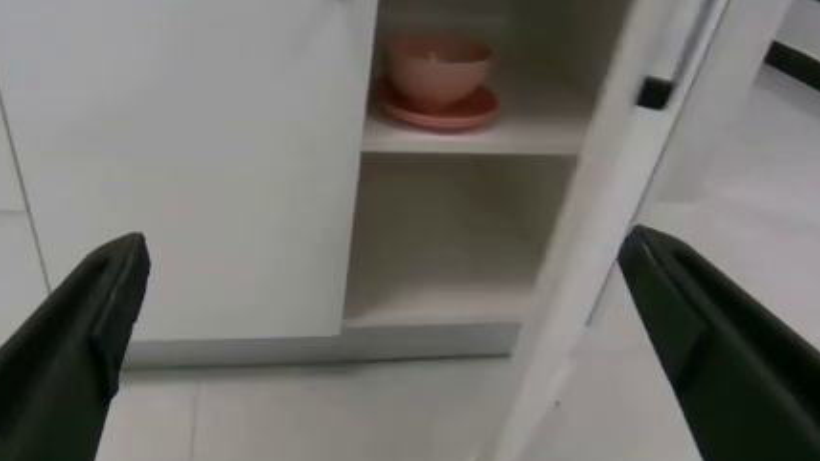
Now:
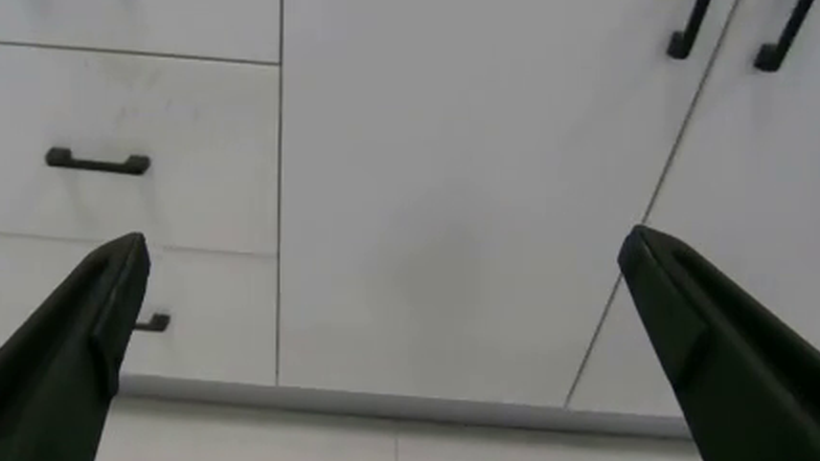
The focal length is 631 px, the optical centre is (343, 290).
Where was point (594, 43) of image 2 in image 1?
out of view
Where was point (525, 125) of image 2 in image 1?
[228, 65]
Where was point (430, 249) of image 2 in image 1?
[172, 193]
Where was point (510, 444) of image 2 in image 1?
[306, 381]
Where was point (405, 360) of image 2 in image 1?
[179, 305]
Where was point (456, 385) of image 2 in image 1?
[236, 326]
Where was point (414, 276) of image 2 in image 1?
[164, 220]
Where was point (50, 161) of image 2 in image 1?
out of view
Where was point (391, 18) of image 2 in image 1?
out of view
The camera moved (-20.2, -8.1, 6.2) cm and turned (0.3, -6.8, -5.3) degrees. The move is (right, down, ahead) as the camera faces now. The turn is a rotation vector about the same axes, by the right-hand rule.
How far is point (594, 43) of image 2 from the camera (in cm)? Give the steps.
In image 1: out of view, so can't triangulate
Depth by eye: about 57.9 cm
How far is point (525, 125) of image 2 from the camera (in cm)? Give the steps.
In image 1: (228, 65)
Lens distortion: small
Without the rotation = (228, 65) rotated by (-0.3, 6.8, 5.3) degrees = (325, 65)
Parallax in x = 325 - 525 = -200 px
Pixels from centre = 325 - 343 = -18 px
Depth = (focal length * move right - pixels from centre * move ahead) / parallax = (631 * (-20.2) - (-18) * 6.2) / (-200) = (-12746.2 - (-111.6)) / (-200) = -12634.6 / (-200) = 63.2 cm
